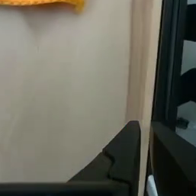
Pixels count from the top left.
What's the camera's distance to pixel (46,168) in cm? Number only.
12.6
Does pixel (107,95) fall at a range of less than 7.4 cm from the camera? Yes or no?
no
depth from camera for the black frame rail at (170,63)
Give it in cm. Number only.
15.3
For this image, is the camera closer to pixel (123,80) or not, when compared with pixel (22,40)? Yes or no?
no
How far into the scene is pixel (68,172), counting from the camera in cm? Number only.
13.1
Can you estimate how far pixel (123,80) is from the black frame rail at (170,63) in cm? Number only.
3.5
What's the distance to pixel (148,60) from the camera position in cm? Number only.
14.8
